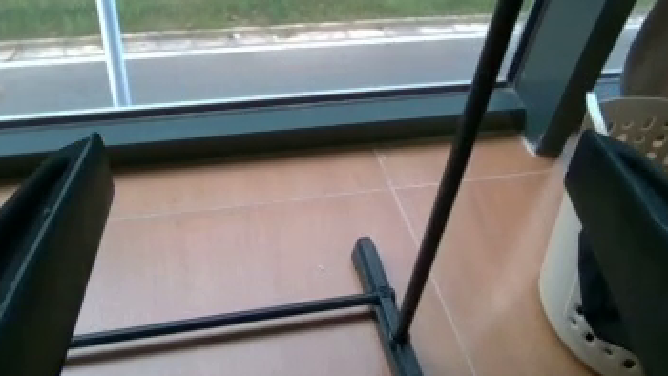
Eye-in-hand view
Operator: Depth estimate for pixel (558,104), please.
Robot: 1.283 meters
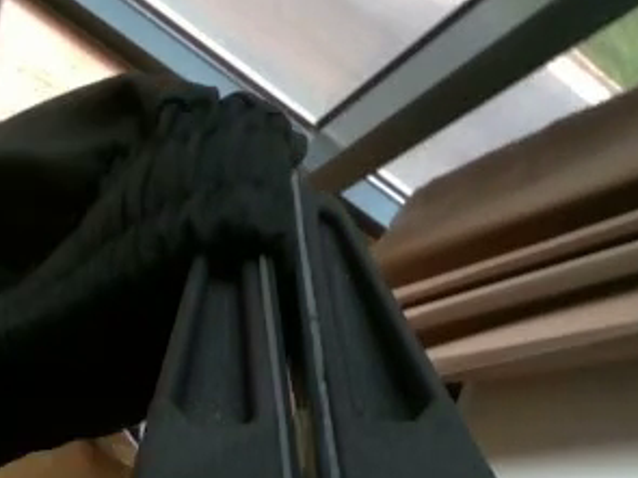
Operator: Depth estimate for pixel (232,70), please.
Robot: 1.528 meters
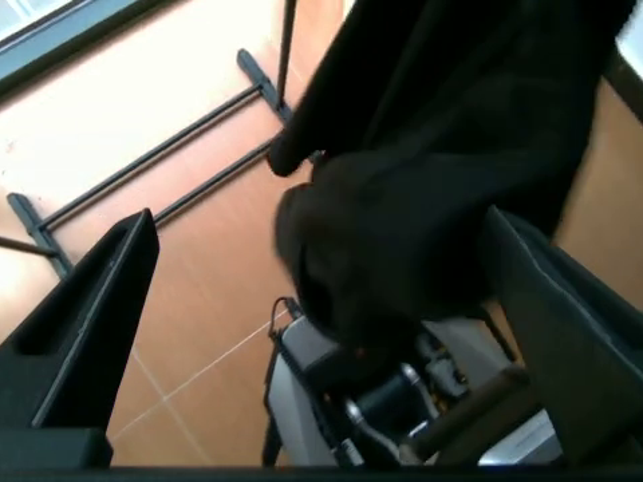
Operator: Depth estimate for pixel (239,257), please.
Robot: 1.179 meters
